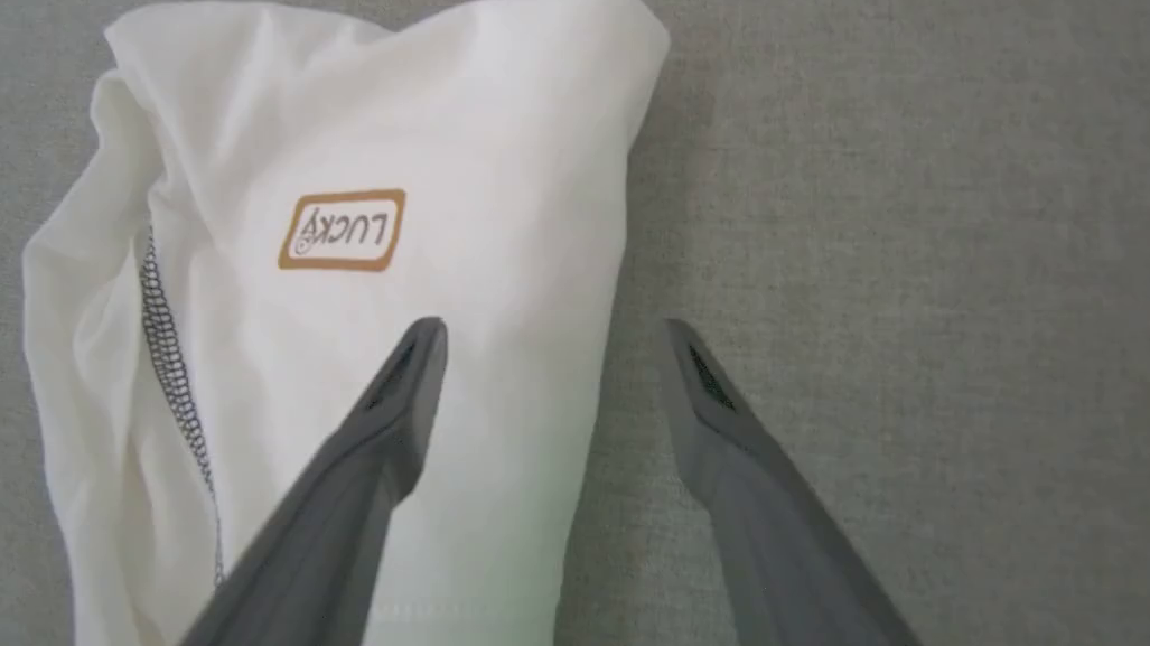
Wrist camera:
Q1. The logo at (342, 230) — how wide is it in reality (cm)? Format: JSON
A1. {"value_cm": 2.1}

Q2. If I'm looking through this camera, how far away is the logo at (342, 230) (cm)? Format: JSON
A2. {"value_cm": 15.0}

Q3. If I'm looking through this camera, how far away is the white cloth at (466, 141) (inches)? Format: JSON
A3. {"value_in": 5.6}

